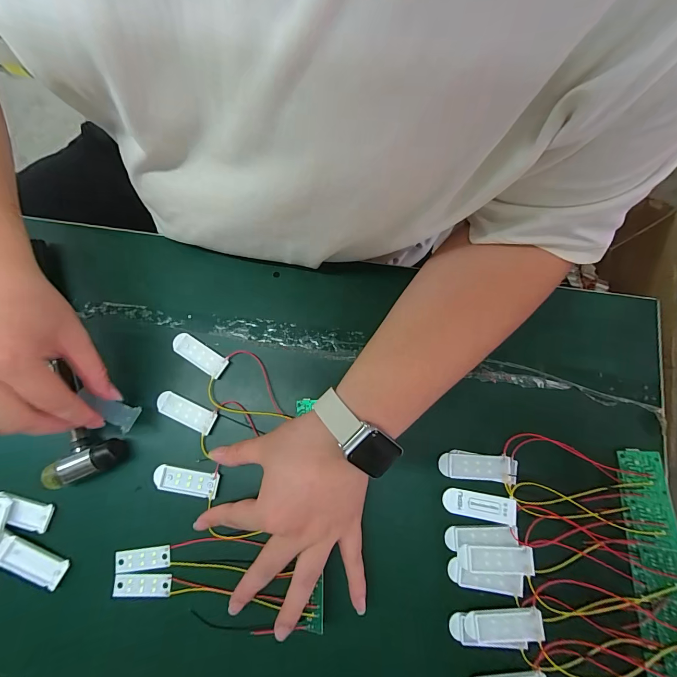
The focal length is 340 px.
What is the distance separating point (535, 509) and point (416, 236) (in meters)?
0.245

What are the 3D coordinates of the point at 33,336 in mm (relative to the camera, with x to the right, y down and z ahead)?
(-207, -2, 229)

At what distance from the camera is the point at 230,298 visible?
1.095 ft

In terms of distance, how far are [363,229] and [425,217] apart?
0.044 meters

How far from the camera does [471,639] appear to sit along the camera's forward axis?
26.3cm

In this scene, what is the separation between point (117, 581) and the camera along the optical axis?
280 millimetres

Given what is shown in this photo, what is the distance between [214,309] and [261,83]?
0.688 ft

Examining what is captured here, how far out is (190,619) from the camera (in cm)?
27.7

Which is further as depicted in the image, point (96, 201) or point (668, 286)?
point (668, 286)

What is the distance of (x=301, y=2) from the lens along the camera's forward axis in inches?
5.21

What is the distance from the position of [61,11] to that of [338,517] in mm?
334

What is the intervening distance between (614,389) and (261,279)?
0.347 meters

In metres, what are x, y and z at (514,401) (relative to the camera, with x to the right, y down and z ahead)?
(0.307, 0.110, 0.590)

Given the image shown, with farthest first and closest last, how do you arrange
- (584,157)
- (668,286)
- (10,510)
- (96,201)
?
(668,286) > (96,201) > (10,510) > (584,157)

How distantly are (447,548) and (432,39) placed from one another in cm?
33.4

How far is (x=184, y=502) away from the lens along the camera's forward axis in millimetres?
293

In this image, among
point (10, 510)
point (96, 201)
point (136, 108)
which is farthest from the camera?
point (96, 201)

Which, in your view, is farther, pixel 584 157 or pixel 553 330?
pixel 553 330

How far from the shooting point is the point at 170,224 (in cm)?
31.3

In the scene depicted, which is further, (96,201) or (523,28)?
(96,201)

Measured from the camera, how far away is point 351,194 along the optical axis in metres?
0.207

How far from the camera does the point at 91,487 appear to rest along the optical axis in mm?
297

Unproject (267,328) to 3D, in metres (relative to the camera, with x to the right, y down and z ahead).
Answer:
(-0.069, -0.009, 0.327)
